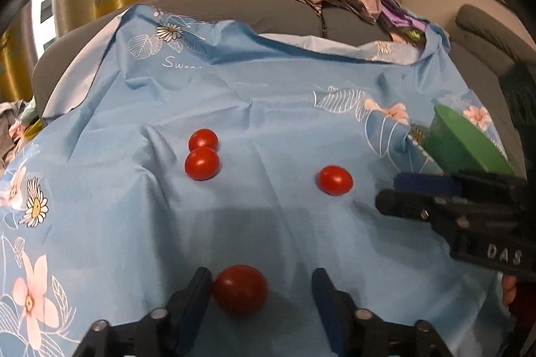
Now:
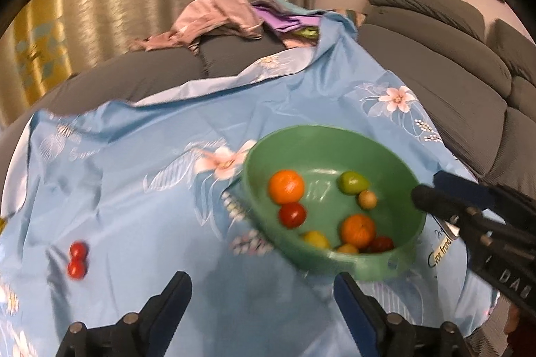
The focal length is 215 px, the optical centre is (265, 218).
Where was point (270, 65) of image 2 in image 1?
[384, 50]
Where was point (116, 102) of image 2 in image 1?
[239, 24]
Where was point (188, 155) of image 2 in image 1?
[354, 91]
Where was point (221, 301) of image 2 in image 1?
[421, 233]
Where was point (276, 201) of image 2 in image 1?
hidden
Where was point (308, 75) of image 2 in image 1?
[411, 71]
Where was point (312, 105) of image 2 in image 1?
[417, 98]
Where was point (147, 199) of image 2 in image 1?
[313, 114]
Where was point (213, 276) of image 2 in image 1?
hidden
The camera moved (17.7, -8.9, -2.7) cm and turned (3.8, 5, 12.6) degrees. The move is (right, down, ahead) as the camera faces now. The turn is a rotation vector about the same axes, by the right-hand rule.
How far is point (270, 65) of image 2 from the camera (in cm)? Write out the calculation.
Same point in image 1: (384, 50)
Lens distortion: too large to triangulate
Depth by eye: about 47.5 cm
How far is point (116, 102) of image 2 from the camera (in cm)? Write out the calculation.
Same point in image 1: (239, 24)
Lens distortion: too large to triangulate
Depth by eye: about 34.6 cm
